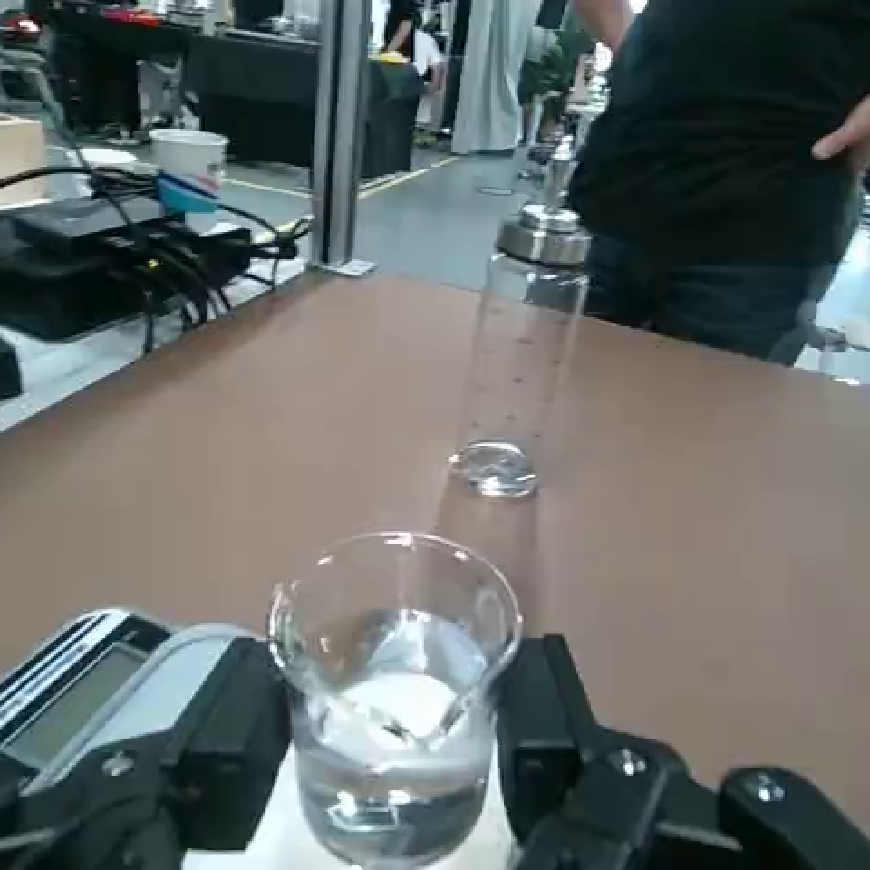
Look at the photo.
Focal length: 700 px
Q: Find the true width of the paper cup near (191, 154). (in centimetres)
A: 5.8 centimetres, roughly.
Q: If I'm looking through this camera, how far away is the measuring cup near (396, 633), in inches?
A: About 6.0 inches from the camera.
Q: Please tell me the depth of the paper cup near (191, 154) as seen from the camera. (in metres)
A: It's roughly 0.669 metres from the lens.
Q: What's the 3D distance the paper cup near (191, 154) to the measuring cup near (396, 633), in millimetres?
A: Around 649 millimetres, point to point.
